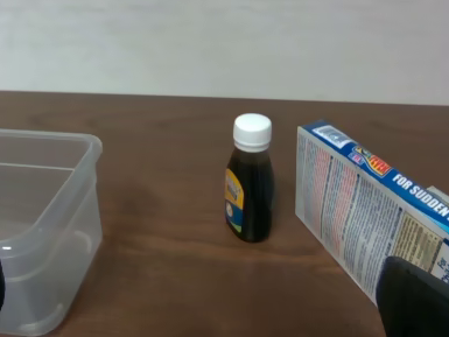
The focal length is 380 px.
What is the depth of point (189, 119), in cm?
55.1
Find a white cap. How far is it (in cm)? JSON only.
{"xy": [252, 132], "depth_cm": 29.0}
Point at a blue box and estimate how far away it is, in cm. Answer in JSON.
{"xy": [404, 229], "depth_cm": 22.7}
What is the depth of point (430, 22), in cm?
52.3
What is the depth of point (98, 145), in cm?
30.6
